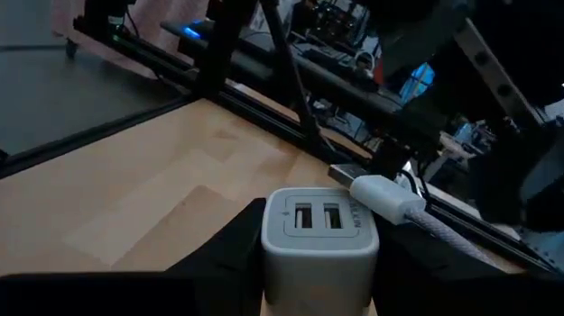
Please tell me the depth of the surface at (124, 45) as seen from the camera. In cm, please. ~53.9 centimeters
Please tell me the depth of the surface at (412, 128) as seen from the camera. In cm, please. ~46.0 centimeters
Please tell me the depth of the surface at (386, 237) as seen from the camera. In cm, please. ~7.5 centimeters
Please tell me the depth of the surface at (12, 35) as seen from the camera. In cm, please. ~200.6 centimeters
Please tell me the depth of the surface at (532, 128) as seen from the camera. In cm, please. ~15.2 centimeters
Please tell me the depth of the surface at (3, 62) as seen from the camera. In cm, please. ~173.5 centimeters
Guess how far the surface at (122, 51) is from the lens. In cm, please. ~54.3 centimeters
